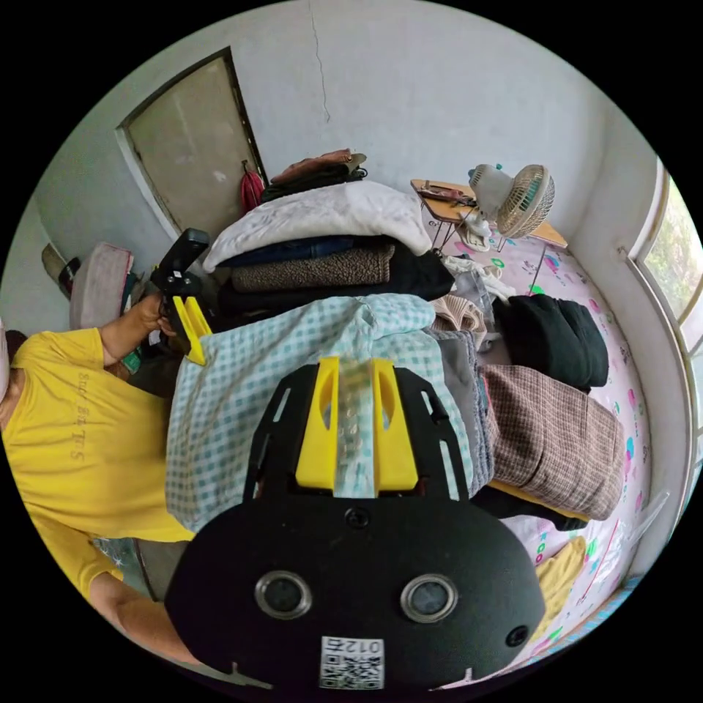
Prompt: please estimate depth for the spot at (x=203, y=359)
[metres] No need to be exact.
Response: approx. 0.22 m

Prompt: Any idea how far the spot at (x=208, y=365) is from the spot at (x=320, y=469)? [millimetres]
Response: approx. 231 mm

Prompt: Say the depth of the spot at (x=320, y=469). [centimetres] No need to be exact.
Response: approx. 6 cm

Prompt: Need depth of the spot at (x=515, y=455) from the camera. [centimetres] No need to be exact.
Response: approx. 26 cm

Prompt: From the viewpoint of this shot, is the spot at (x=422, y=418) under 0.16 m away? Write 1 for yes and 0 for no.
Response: 1

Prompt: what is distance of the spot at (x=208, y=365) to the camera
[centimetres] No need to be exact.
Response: approx. 22 cm

